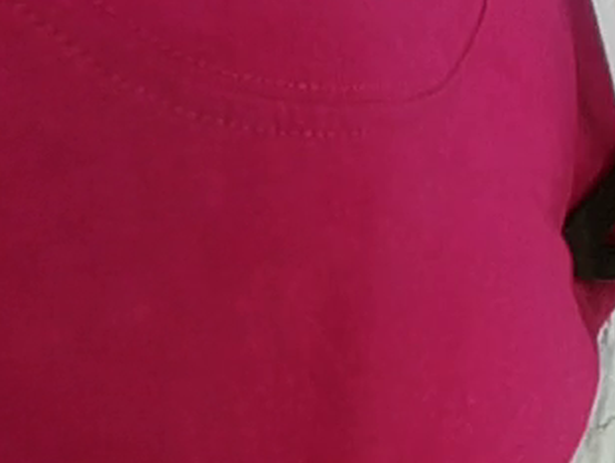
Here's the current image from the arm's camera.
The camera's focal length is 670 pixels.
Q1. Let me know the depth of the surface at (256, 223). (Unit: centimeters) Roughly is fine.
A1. 10

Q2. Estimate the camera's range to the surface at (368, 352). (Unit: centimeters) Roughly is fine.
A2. 11

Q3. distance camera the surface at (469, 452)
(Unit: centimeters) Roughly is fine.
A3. 13

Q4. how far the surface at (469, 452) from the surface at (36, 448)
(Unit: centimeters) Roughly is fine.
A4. 9

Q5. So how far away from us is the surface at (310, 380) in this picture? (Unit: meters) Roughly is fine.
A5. 0.10

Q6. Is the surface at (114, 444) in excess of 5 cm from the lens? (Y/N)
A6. Y.

